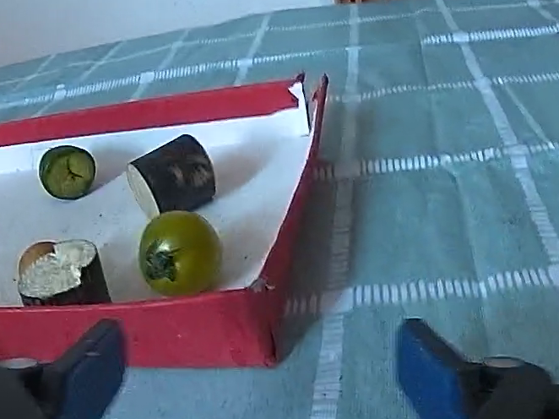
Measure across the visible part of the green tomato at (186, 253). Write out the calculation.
Physical span ≈ 3.2 cm
Opposite edges: (138, 253), (221, 253)
Span in pixels = 221 - 138 = 83 px
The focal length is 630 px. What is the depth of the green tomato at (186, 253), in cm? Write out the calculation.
Depth = focal length · physical span / span in pixels = 630 · 3.2 / 83 = 24.3 cm
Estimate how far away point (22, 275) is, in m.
0.231
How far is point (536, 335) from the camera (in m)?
0.189
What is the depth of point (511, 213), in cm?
25.4
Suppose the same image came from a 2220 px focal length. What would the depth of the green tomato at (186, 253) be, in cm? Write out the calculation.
Depth = focal length · physical span / span in pixels = 2220 · 3.2 / 83 = 85.6 cm
